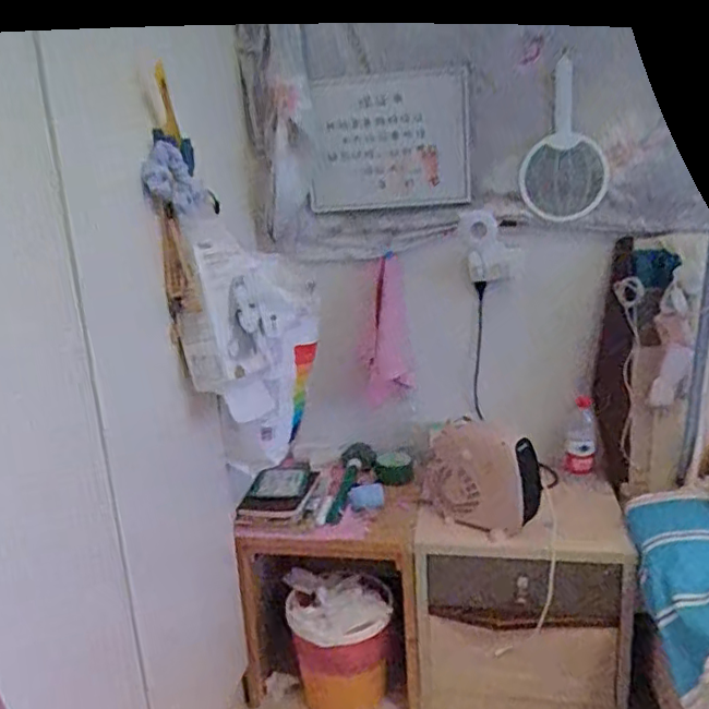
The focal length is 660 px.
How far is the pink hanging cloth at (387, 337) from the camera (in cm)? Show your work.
Edges: (381, 257), (396, 397)
Actual size ~ 36.7 cm
Apparent size = sqrt((396 - 381)**2 + (397 - 257)**2) = 141 px
Depth = focal length * actual size / apparent size = 660 * 36.7 / 141 = 171.8 cm
